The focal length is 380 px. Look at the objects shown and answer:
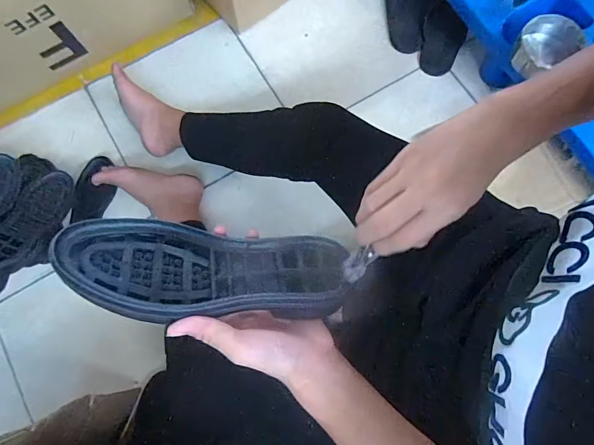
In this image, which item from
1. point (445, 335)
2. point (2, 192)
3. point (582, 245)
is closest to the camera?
point (582, 245)

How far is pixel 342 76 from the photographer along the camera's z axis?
3.215 feet

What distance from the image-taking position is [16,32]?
75.4cm

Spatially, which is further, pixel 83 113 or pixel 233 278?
pixel 83 113

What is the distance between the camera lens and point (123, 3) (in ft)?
2.80

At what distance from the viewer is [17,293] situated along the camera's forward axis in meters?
0.84

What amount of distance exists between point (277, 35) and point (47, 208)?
68.0 cm

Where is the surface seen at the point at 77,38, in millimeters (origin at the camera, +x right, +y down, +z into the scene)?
(-498, -419, 869)

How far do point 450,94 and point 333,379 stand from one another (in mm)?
824

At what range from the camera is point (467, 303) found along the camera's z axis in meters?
0.41

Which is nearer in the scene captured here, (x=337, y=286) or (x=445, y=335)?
(x=337, y=286)

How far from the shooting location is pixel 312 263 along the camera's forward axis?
35.7cm

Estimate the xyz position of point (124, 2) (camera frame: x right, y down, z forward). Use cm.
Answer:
(-38.4, -49.0, 85.3)

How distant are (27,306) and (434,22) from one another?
116.2 centimetres

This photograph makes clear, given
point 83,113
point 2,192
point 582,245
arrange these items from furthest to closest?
point 83,113 → point 2,192 → point 582,245

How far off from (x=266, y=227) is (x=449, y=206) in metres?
0.64

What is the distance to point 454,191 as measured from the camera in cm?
28.4

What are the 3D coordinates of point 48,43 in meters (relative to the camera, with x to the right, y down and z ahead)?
(-0.534, -0.384, 0.824)

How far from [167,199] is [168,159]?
11.5 cm

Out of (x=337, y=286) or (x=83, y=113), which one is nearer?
(x=337, y=286)

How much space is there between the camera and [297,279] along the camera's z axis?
0.35 meters

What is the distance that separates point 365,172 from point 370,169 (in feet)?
0.03

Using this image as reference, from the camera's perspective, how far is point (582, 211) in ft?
1.00
